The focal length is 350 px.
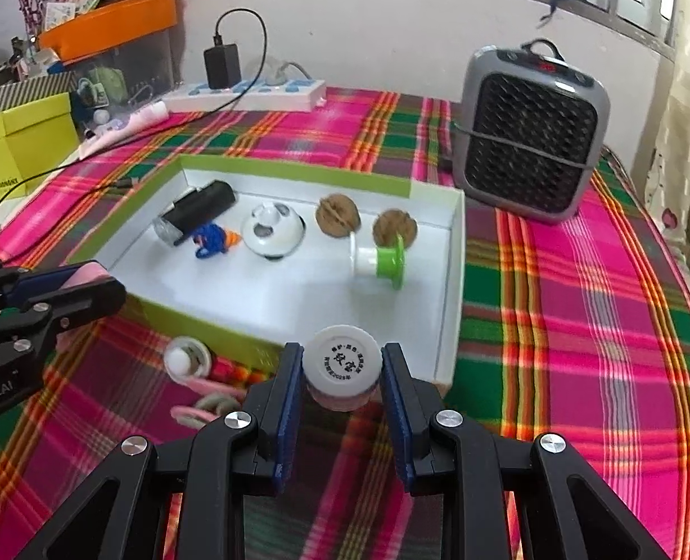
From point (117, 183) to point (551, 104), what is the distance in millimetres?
398

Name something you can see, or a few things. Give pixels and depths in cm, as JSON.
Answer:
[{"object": "small white-capped jar", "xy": [341, 360], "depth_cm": 11.0}, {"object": "grey heater", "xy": [530, 129], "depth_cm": 20.6}, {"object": "plaid desk", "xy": [566, 317], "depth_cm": 19.4}]

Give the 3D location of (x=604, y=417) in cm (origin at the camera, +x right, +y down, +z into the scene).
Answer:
(14.9, 8.0, 14.6)

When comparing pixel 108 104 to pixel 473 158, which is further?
pixel 108 104

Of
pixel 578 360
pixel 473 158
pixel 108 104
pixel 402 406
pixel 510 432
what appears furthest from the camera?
pixel 108 104

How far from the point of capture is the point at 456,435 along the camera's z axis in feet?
0.238

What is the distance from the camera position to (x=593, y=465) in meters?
0.127

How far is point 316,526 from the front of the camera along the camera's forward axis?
122 mm

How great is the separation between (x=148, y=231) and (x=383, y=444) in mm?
233

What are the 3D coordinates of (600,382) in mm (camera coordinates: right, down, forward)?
(153, 63, 160)

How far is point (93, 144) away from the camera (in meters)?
0.356

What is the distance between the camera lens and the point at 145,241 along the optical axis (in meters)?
0.238

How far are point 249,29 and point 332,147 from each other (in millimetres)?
381

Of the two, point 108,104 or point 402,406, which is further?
point 108,104

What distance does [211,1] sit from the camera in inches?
17.63

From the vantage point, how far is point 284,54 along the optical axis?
0.514 m

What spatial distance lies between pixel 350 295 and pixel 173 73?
651mm

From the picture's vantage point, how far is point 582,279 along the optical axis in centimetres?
21.6
